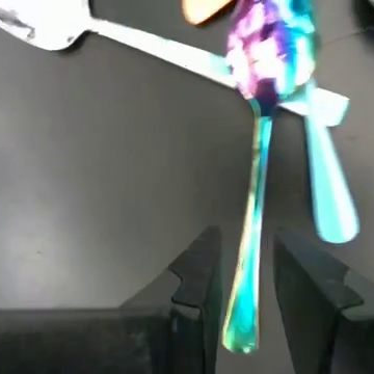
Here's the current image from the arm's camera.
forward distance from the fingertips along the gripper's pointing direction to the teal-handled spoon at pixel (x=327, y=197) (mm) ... 55
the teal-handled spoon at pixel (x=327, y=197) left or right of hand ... right
